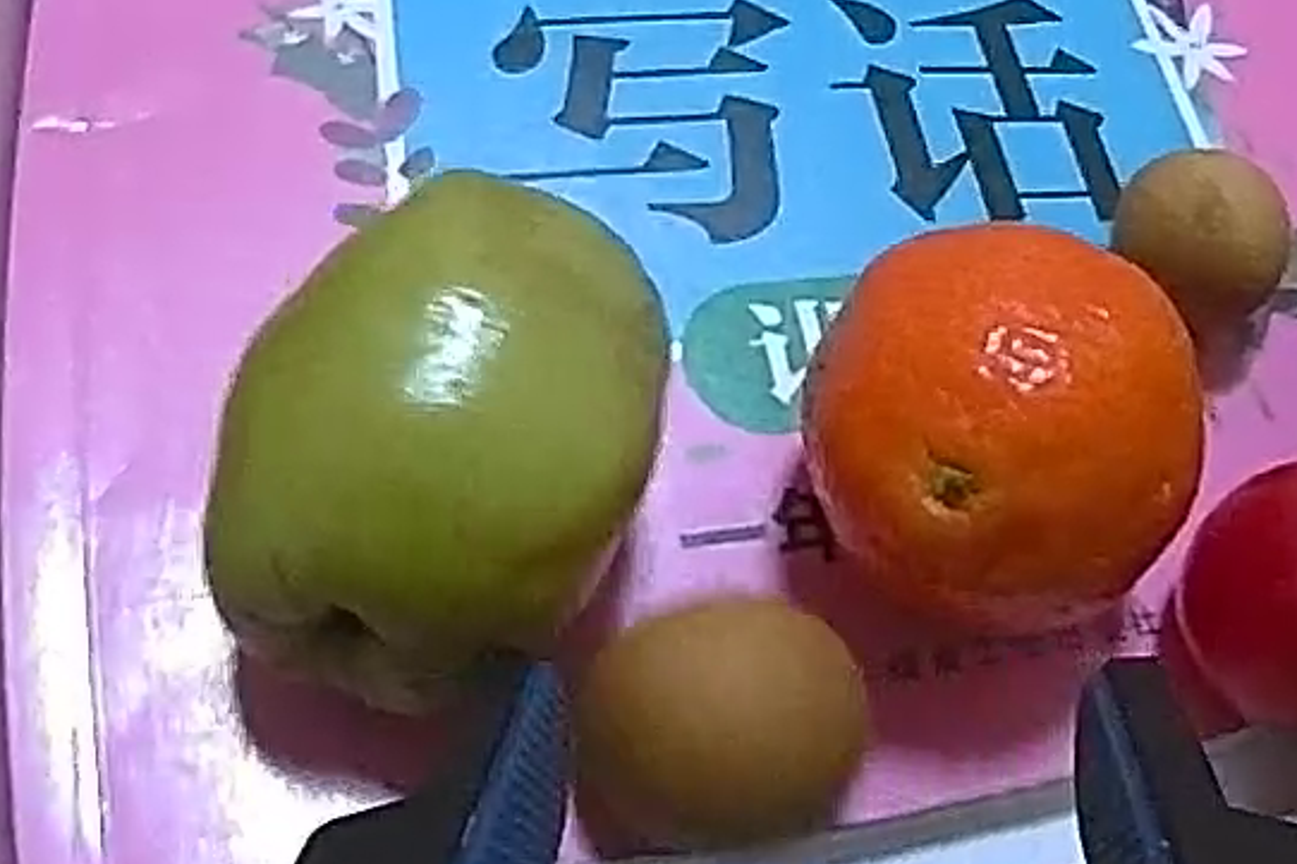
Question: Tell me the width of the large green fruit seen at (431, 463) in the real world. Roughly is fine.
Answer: about 36 mm

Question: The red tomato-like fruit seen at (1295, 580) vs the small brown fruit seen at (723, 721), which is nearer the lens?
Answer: the small brown fruit

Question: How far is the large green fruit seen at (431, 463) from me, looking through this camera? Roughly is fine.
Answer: about 118 mm

